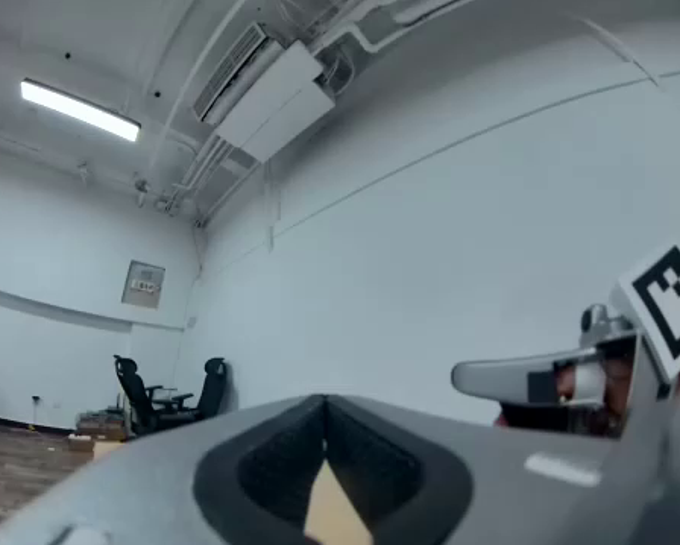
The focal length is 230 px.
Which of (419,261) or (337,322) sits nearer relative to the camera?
(419,261)

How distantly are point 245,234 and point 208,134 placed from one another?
1117 mm

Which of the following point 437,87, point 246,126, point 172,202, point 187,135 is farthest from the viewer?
point 172,202

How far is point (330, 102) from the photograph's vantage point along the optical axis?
1416 mm

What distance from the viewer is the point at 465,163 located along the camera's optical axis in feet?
3.180

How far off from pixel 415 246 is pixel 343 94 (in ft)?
5.432

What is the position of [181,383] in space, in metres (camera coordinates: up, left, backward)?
(-1.396, 1.970, -2.278)

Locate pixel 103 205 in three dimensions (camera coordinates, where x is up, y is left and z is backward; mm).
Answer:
(894, 2890, -1942)

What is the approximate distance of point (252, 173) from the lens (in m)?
2.240

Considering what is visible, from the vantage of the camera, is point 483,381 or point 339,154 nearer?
point 483,381

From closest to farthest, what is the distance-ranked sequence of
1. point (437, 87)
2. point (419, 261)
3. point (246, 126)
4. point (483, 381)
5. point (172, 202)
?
1. point (483, 381)
2. point (419, 261)
3. point (437, 87)
4. point (246, 126)
5. point (172, 202)

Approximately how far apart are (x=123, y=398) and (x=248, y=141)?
3.021 m

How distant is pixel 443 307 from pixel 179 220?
337.3 centimetres

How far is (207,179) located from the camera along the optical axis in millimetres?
2283

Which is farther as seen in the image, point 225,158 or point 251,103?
point 225,158

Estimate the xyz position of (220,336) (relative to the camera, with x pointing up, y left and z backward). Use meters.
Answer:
(-0.611, 1.135, -1.958)

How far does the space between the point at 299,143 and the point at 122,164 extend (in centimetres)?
216.6

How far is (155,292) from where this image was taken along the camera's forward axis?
2.328 m

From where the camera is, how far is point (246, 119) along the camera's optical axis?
4.763 ft

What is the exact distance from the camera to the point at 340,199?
1.423 m

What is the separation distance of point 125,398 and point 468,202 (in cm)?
347.8

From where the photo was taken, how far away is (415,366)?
866 millimetres

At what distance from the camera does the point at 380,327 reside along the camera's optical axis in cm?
101.9
